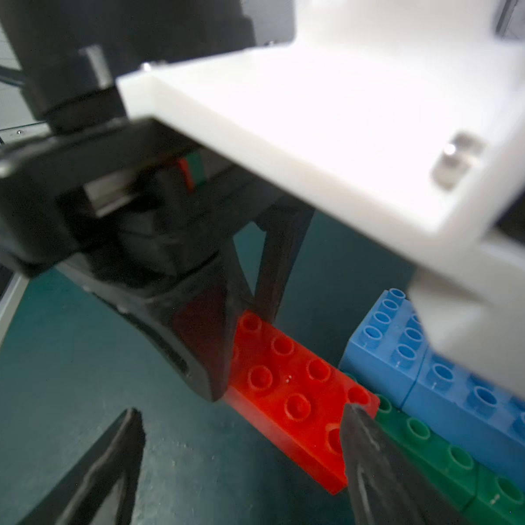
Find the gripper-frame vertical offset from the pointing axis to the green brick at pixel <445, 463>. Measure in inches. Shift 1.8 inches down.
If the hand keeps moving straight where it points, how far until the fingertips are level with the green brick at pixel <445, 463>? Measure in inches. 0.7 inches or so.
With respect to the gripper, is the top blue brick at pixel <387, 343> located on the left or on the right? Right, no doubt.
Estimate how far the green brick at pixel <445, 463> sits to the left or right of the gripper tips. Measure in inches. It's 3.6 inches to the right.
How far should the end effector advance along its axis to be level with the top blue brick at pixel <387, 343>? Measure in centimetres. Roughly 5.4 centimetres ahead of the tips.
